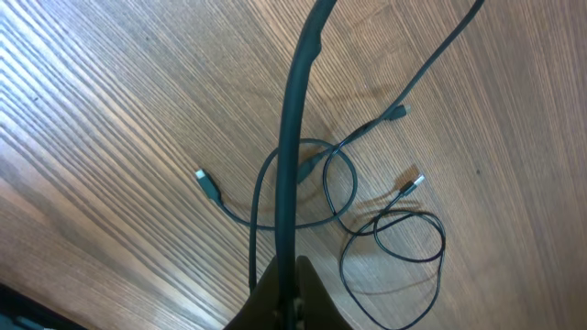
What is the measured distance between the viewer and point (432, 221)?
14.11 inches

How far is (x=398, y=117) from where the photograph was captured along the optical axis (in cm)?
29.7

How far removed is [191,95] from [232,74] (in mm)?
40

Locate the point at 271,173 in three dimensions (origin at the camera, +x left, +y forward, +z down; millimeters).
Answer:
(23, 296, 8)

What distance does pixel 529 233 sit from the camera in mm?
402

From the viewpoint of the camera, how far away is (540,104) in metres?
0.32

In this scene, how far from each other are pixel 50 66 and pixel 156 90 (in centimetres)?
7.7

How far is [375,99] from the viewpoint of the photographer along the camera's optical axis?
0.29m

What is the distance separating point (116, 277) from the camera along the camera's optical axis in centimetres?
31.1

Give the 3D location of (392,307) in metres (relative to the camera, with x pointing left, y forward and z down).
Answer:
(-0.136, 0.410, 0.197)

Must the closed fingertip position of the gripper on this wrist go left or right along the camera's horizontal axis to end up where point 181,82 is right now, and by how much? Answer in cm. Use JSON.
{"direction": "left", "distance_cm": 9.4}

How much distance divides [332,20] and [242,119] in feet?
0.38

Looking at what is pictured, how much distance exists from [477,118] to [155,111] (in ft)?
1.05

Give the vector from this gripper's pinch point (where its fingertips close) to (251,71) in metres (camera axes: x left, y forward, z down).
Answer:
(0.035, 0.160, -0.114)

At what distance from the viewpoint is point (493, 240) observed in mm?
395

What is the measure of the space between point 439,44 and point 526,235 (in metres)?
0.30

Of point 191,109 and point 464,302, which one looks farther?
point 464,302

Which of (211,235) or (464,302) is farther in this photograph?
(464,302)

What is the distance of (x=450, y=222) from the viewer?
367 mm

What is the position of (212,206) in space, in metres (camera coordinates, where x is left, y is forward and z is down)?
(0.082, 0.299, 0.041)

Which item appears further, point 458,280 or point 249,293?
point 458,280

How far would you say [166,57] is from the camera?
0.24 meters

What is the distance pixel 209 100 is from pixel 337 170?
143mm

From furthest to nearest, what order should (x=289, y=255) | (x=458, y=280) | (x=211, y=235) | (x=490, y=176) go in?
(x=458, y=280), (x=490, y=176), (x=211, y=235), (x=289, y=255)

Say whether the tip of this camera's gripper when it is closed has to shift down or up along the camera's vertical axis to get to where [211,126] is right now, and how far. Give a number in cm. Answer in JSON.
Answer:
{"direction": "up", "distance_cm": 7.0}

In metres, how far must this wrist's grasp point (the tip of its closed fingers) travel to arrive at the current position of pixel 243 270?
0.26

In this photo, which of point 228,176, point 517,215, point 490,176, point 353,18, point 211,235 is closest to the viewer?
point 353,18
